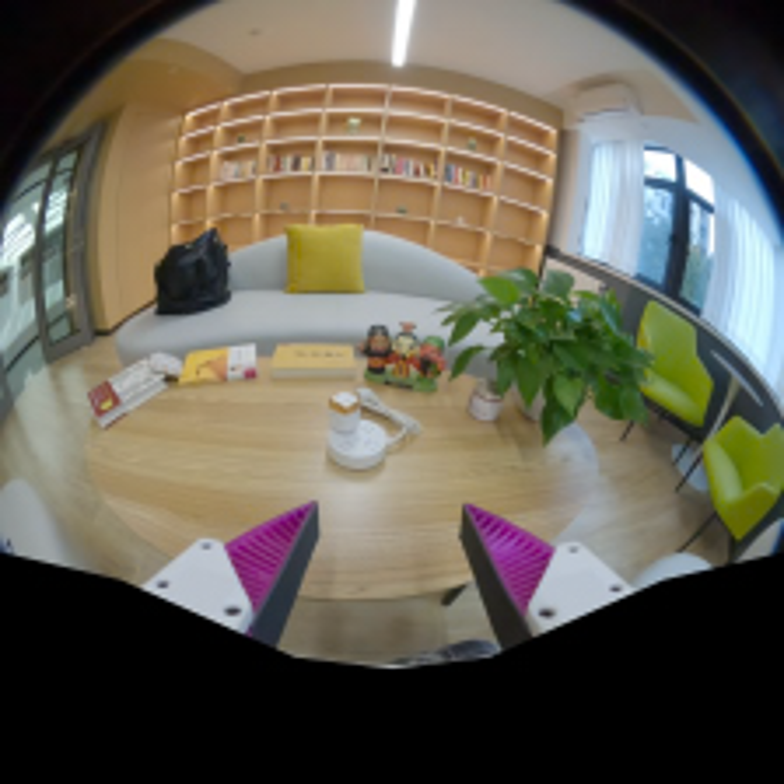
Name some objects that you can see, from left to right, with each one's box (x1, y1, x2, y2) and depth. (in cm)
gray sofa: [116, 231, 483, 364], 155.1 cm
black backpack: [154, 228, 231, 315], 98.4 cm
yellow book: [178, 343, 256, 385], 67.0 cm
yellow book: [270, 343, 357, 378], 71.0 cm
yellow pillow: [287, 224, 364, 294], 138.9 cm
white round charging base: [326, 420, 388, 469], 48.0 cm
small glass jar: [329, 392, 360, 434], 47.2 cm
colorful figurine: [357, 326, 392, 382], 68.6 cm
colorful figurine: [385, 322, 420, 388], 67.5 cm
colorful figurine: [413, 336, 448, 392], 67.3 cm
green potted plant: [441, 270, 651, 444], 45.6 cm
small glass jar: [469, 378, 504, 420], 61.7 cm

